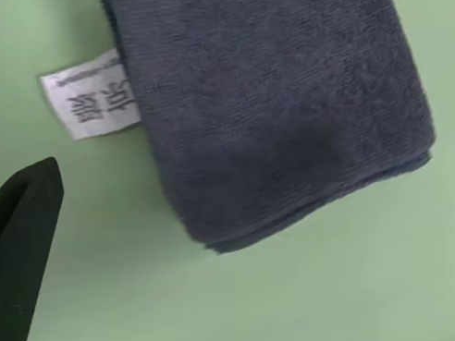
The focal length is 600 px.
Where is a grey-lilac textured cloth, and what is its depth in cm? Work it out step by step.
Pixel: (261, 42)
Edges: (139, 105), (398, 20)
Apparent span = √((398 - 139)² + (105 - 20)²) = 273 px
Real span ≈ 8.1 cm
Distance from the camera = focal length · real span / apparent span = 600 · 8.1 / 273 = 17.8 cm
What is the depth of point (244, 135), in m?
0.171
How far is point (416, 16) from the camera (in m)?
0.219
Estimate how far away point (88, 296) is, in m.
0.218
